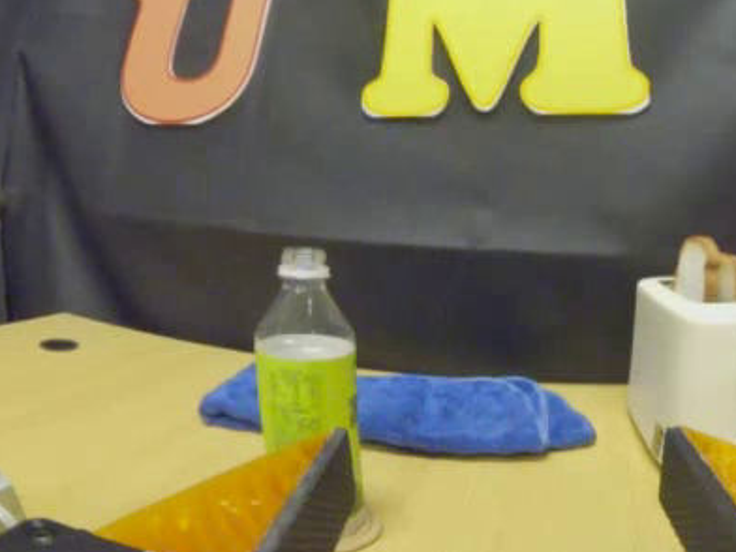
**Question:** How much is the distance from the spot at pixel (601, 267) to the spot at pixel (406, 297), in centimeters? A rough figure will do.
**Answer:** 23 cm

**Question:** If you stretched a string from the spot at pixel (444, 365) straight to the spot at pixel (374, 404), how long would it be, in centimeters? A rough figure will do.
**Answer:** 16 cm

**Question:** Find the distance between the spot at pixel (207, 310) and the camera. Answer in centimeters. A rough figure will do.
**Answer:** 86 cm

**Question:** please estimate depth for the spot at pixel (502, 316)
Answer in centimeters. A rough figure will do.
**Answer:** 67 cm

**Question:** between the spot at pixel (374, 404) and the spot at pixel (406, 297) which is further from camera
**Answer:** the spot at pixel (406, 297)

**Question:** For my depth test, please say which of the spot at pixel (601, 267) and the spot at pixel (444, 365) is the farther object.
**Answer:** the spot at pixel (444, 365)

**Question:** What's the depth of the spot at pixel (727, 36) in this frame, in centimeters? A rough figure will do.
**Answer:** 51 cm

